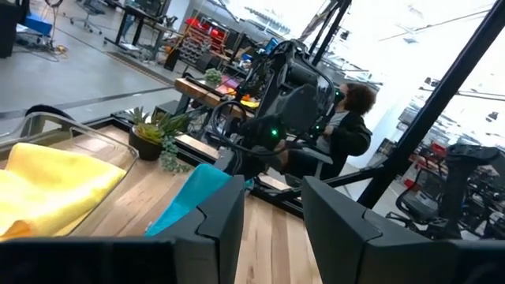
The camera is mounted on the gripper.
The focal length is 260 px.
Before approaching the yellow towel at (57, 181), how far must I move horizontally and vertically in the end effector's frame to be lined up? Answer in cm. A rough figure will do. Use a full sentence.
The alignment correction needed for the yellow towel at (57, 181) in the tool frame is 28cm to the left and 11cm down.
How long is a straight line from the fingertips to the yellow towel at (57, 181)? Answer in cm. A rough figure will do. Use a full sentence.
The gap from the gripper tips to the yellow towel at (57, 181) is around 36cm.
